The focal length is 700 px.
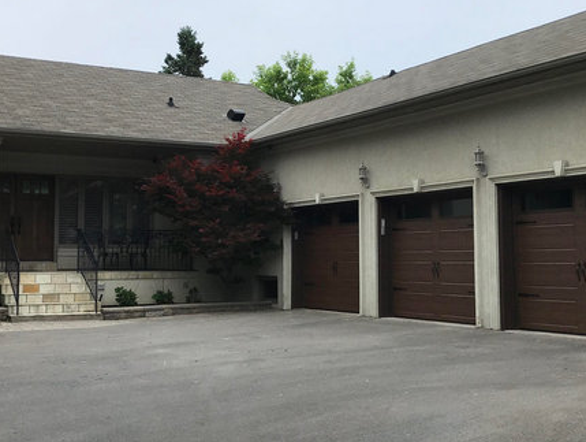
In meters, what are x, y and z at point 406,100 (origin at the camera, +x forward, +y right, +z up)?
(13.01, 2.11, 2.24)

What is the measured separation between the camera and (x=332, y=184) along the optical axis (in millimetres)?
15854

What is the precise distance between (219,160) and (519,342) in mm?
9345

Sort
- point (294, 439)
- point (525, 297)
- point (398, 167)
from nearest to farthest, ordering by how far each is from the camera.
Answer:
point (294, 439)
point (525, 297)
point (398, 167)

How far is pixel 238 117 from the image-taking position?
20.5m

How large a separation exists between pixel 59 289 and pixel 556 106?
11110mm

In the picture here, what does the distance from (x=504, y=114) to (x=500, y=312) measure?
10.9ft

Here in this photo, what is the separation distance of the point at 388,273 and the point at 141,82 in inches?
451

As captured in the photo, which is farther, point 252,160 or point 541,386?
point 252,160

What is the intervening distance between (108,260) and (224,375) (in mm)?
11151

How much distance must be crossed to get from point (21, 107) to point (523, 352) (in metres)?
12.9

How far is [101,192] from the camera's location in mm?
19547

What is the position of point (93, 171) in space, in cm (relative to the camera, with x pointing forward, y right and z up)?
(1915, -548, 135)

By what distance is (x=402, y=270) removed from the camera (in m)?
14.2

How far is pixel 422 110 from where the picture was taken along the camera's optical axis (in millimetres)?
13209

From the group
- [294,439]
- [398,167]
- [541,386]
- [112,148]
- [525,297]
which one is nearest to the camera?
[294,439]

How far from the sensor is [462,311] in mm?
12766

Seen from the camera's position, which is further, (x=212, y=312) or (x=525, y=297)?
(x=212, y=312)

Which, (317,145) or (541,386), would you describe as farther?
(317,145)

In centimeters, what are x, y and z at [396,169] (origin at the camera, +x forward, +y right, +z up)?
(1402, 207, 104)

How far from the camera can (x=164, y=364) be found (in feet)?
30.2

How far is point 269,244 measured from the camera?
17591mm

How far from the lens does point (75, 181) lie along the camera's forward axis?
19.2 metres
